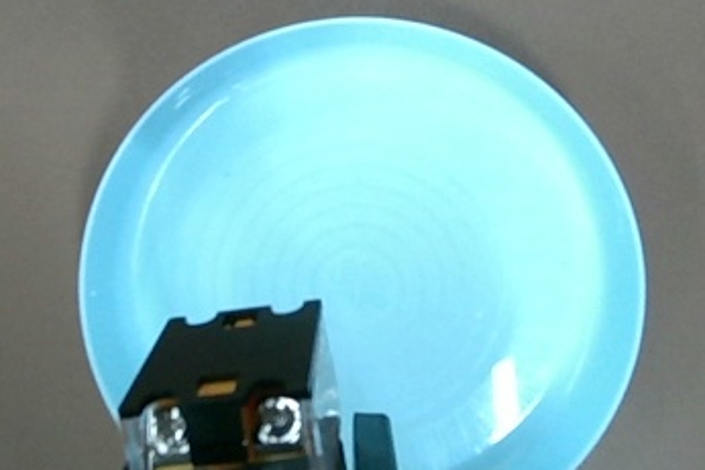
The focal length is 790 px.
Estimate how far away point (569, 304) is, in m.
0.27
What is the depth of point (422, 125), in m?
0.26
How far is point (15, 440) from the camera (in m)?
0.29
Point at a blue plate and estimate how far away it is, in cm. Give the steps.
Position in the image: (380, 167)
Endpoints: (110, 164), (637, 334)
Span in pixels = sqrt((637 - 110)^2 + (334 - 164)^2) = 554 px
Actual span: about 18.1 cm
Depth = focal length * actual span / span in pixels = 790 * 18.1 / 554 = 25.8 cm
